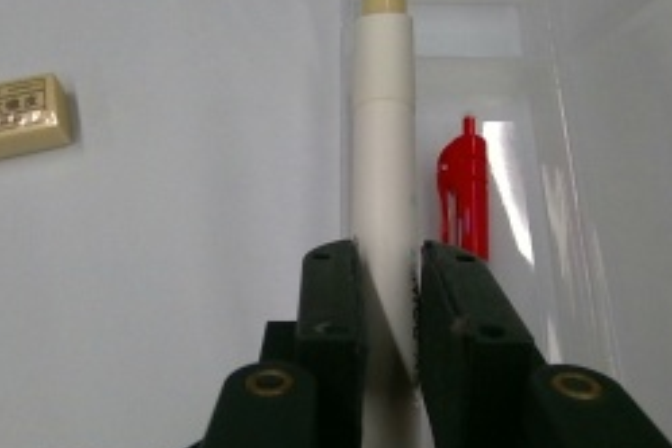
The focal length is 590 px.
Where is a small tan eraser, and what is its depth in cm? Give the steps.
Position in the image: (14, 117)
Edge pixels: (7, 81), (22, 155)
Apparent size = sqrt((22 - 7)^2 + (155 - 81)^2) = 76 px
Actual size ≈ 2.5 cm
Depth = focal length * actual size / apparent size = 590 * 2.5 / 76 = 19.4 cm
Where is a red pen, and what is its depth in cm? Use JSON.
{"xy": [462, 192], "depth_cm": 18.6}
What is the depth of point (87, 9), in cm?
22.2
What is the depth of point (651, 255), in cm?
16.7
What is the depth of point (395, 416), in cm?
9.0
